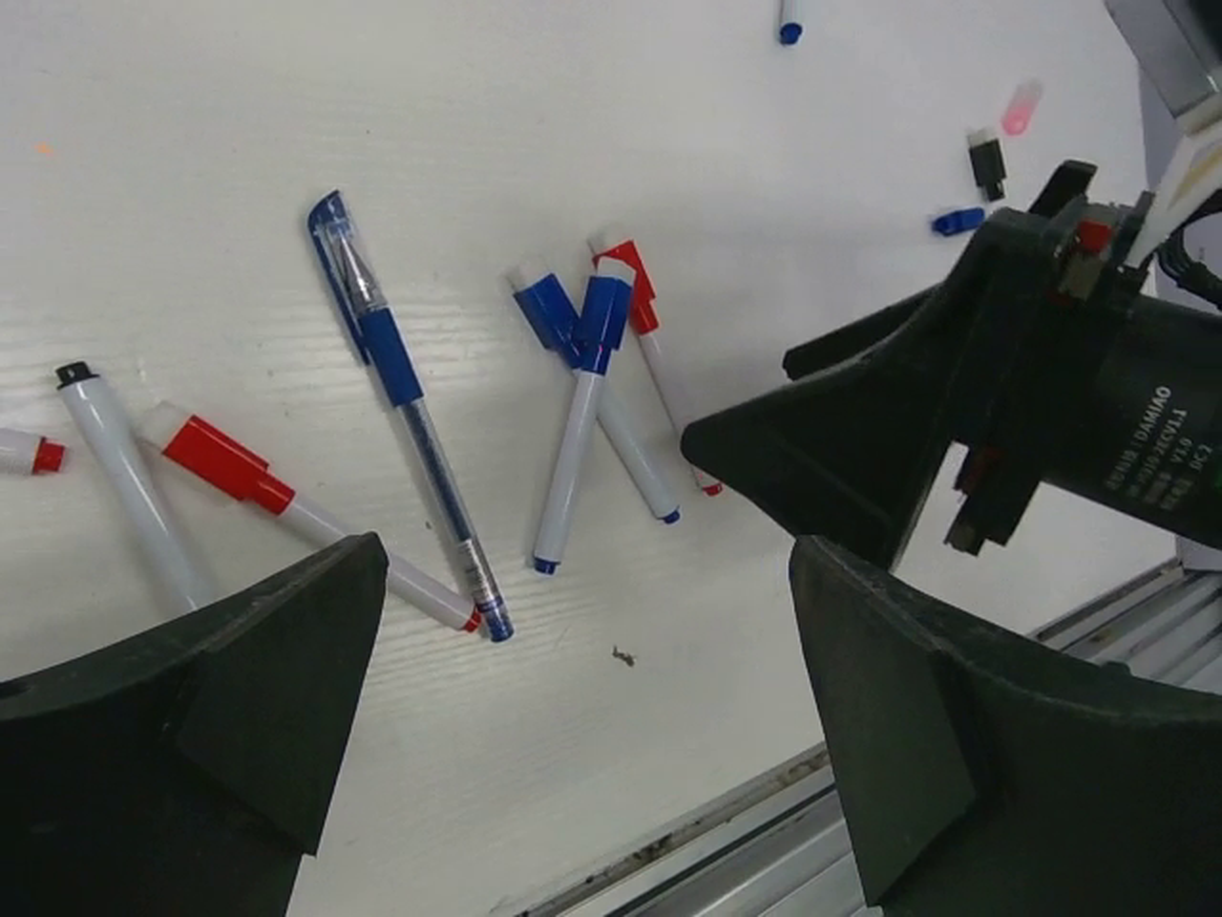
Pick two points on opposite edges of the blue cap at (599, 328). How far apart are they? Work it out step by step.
Physical size ≈ 3.9 cm
Opposite edges: (588, 371), (618, 263)
Apparent size = √((618 − 588)² + (371 − 263)²) = 112 px
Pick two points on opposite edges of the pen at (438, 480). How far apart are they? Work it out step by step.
Physical size ≈ 14.6 cm
Opposite edges: (318, 204), (507, 637)
Apparent size = √((507 − 318)² + (637 − 204)²) = 472 px
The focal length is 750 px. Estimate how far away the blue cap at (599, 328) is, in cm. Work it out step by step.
Depth = focal length × physical size / apparent size = 750 × 3.9 / 112 = 26.1 cm
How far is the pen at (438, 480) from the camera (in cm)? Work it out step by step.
Depth = focal length × physical size / apparent size = 750 × 14.6 / 472 = 23.2 cm
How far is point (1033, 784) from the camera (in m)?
0.066
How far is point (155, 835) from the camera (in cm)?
7.7
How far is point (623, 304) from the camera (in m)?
0.259
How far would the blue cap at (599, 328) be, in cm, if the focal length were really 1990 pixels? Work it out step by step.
Depth = focal length × physical size / apparent size = 1990 × 3.9 / 112 = 69.3 cm
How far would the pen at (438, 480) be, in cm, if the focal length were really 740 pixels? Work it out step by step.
Depth = focal length × physical size / apparent size = 740 × 14.6 / 472 = 22.9 cm
